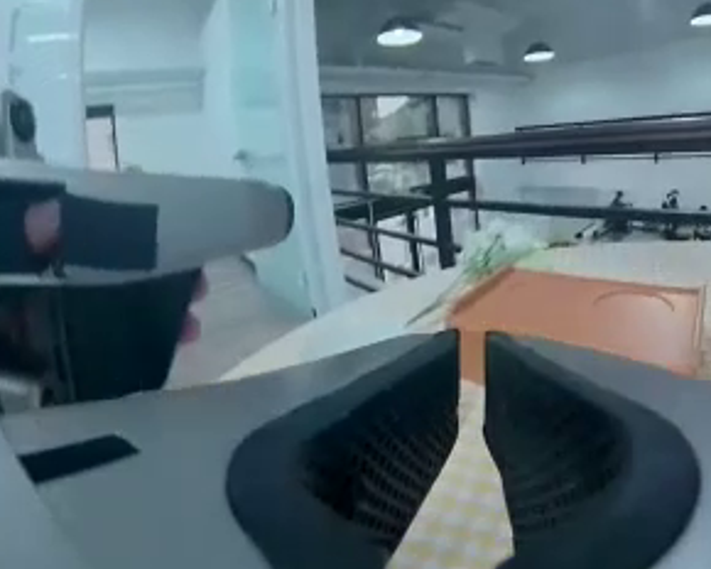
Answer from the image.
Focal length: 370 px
1. Along the viewing direction, how far away is the spot at (x=707, y=170)? Report lengths in m. A rough figure will do. Just the number.
3.57
2. How far is the spot at (x=496, y=148) from me, looking through this camera? Report lengths in m. A rough figure will do. Just the number.
1.02
3. From this vantage point, how far off is the spot at (x=430, y=307)? Report lengths in m. A rough figure will do. Just the number.
0.57
4. Which of these two is further from the camera: the spot at (x=567, y=322), the spot at (x=263, y=15)?
spot at (x=263, y=15)
5. Depth of the spot at (x=660, y=329) from the viewer? Report lengths in m. A rough figure will do. Just the number.
0.26
6. please estimate depth for the spot at (x=319, y=297)
Report lengths in m. A rough figure will do. Just the number.
1.99
7. Next, the distance between the spot at (x=263, y=15) and the spot at (x=660, y=329). Report lengths in m. A rough figure will do. Just the number.
2.11
